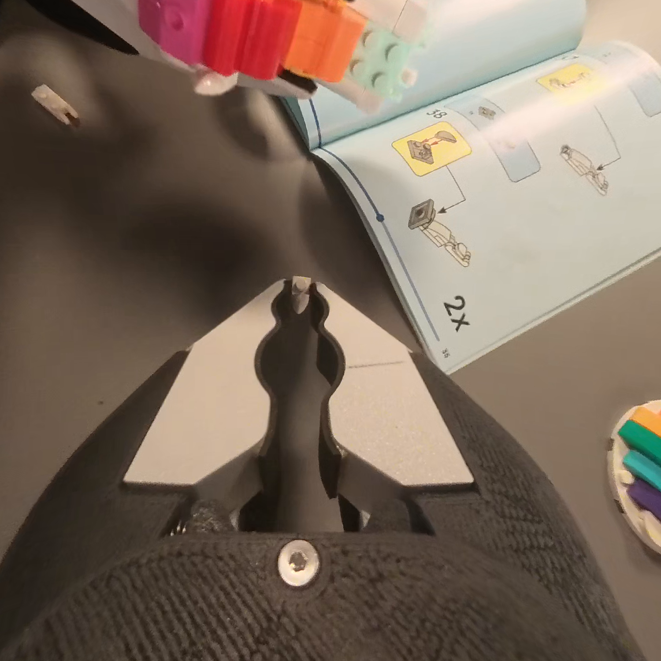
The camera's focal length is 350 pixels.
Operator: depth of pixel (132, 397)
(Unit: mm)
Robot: 80 mm, roughly.
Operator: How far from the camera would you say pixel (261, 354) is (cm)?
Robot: Roughly 9.6 cm from the viewpoint.
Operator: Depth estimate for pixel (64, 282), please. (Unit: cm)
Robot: 13.8 cm or so.
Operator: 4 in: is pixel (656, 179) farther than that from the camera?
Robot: Yes
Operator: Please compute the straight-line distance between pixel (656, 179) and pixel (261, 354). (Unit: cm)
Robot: Around 21.0 cm, point to point.
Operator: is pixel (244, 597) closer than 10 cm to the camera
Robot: Yes
